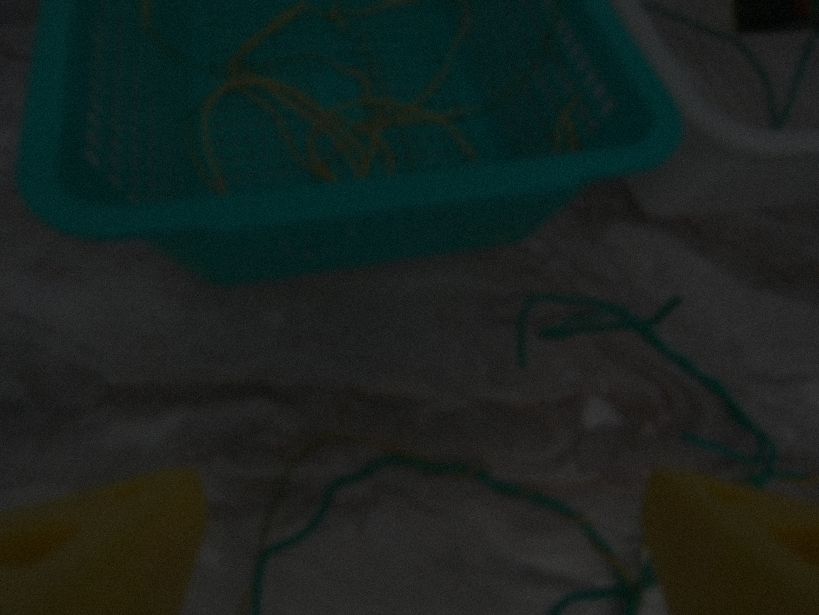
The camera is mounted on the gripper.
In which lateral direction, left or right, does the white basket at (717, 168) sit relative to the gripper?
right

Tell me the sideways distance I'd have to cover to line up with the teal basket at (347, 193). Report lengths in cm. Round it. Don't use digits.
three centimetres to the left

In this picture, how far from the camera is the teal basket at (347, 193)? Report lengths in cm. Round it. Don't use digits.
eighteen centimetres

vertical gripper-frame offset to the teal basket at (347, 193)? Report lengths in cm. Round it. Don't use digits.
three centimetres up

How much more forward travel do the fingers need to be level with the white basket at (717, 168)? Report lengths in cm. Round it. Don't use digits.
nineteen centimetres

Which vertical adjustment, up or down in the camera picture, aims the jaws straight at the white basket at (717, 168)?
up

